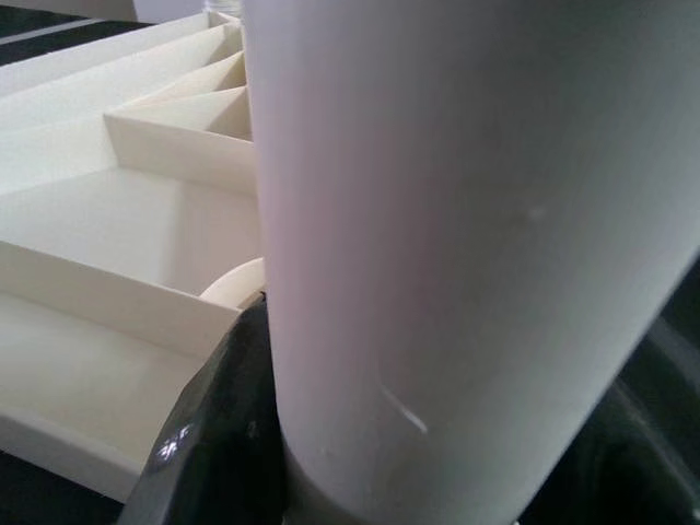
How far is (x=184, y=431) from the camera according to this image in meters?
0.056

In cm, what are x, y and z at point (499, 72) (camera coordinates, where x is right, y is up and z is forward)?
(1.3, 1.6, 3.8)

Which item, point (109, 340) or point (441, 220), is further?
point (109, 340)

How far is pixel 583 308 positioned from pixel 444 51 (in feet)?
0.107

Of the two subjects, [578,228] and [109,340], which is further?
[109,340]

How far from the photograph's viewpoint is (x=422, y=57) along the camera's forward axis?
0.039 m

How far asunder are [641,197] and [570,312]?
0.014 meters

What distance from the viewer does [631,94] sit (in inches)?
1.52

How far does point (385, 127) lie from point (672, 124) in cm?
2.6

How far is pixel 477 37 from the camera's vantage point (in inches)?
1.48

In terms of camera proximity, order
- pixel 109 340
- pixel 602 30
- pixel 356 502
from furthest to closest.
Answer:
pixel 109 340
pixel 356 502
pixel 602 30

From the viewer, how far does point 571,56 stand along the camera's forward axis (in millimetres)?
37

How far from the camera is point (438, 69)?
0.039 meters

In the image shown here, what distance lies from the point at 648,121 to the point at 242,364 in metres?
0.055

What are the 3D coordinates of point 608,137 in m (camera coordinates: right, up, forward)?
(0.024, 0.011, 0.040)

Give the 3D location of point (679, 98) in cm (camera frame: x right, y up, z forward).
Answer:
(3.0, 1.4, 3.9)

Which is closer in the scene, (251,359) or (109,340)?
(251,359)

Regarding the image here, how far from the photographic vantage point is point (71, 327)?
16.9cm

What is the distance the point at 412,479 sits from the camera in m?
0.053

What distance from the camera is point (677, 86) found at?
39 millimetres

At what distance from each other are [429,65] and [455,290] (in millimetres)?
24

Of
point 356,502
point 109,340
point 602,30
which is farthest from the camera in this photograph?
point 109,340
